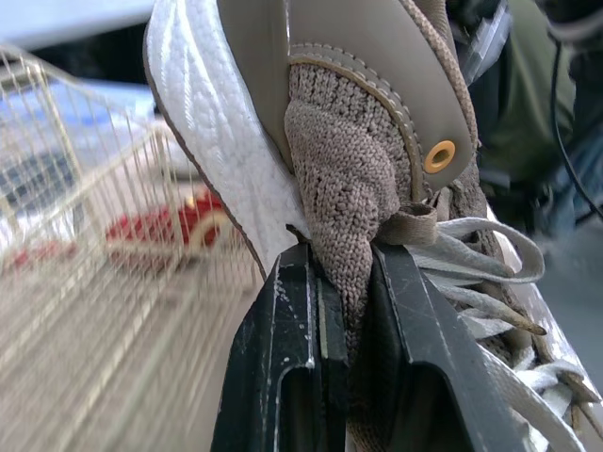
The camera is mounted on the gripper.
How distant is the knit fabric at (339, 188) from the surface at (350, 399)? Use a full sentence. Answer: Measured point to point, the surface at (350, 399) and the knit fabric at (339, 188) are 4.0 cm apart.
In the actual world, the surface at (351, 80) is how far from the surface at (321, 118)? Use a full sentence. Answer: The estimated distance from the surface at (321, 118) to the surface at (351, 80) is 1.0 cm.
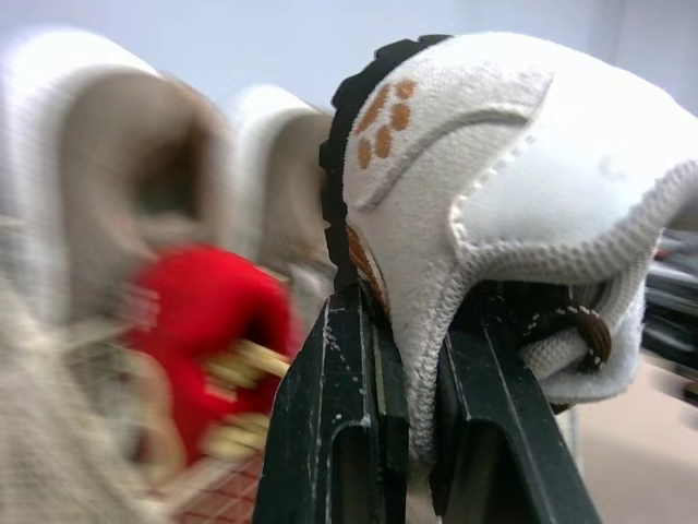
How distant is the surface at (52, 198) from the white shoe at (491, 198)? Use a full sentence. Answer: Measured point to point, the white shoe at (491, 198) and the surface at (52, 198) are 21.8 cm apart.
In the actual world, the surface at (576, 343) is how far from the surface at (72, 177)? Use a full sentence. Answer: The estimated distance from the surface at (72, 177) to the surface at (576, 343) is 22.4 cm.
